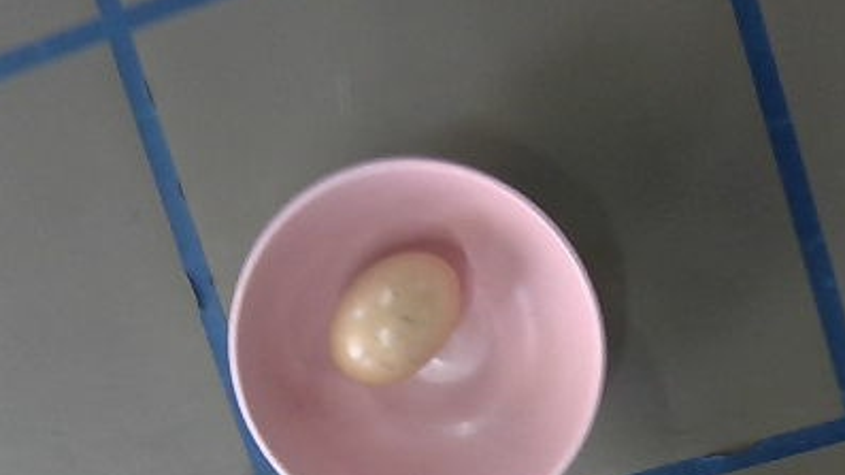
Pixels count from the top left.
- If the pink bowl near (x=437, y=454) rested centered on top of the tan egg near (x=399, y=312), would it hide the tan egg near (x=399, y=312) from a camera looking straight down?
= yes
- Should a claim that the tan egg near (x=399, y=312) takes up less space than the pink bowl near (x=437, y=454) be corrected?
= no
